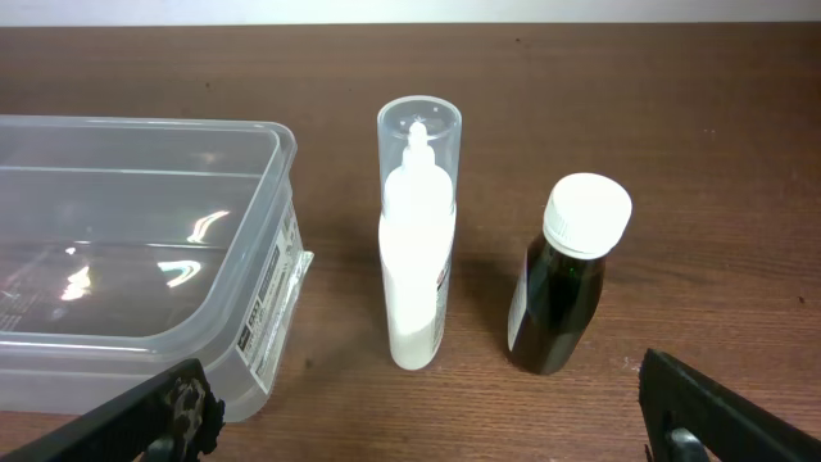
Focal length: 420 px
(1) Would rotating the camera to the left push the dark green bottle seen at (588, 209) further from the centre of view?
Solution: yes
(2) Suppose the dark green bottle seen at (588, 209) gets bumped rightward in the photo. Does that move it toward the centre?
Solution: no
